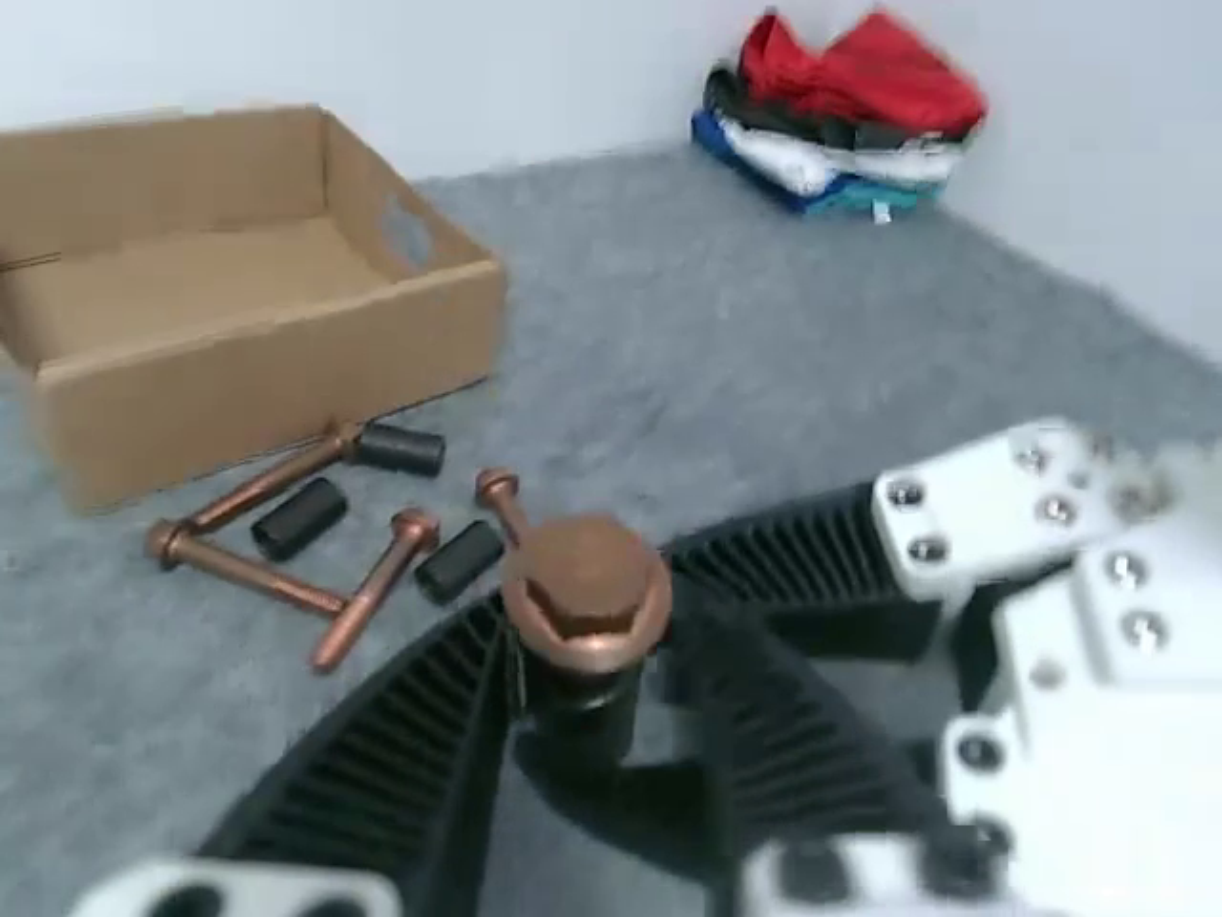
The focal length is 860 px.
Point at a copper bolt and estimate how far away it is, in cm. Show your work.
Position in the image: (413, 526)
Edge pixels: (313, 653), (428, 515)
Apparent size = sqrt((428 - 313)^2 + (653 - 515)^2) = 180 px
True size: about 6.8 cm
Distance = focal length * true size / apparent size = 860 * 6.8 / 180 = 32.5 cm
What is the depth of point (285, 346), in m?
0.327
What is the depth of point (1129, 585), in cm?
11.2
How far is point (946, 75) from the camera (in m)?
0.675
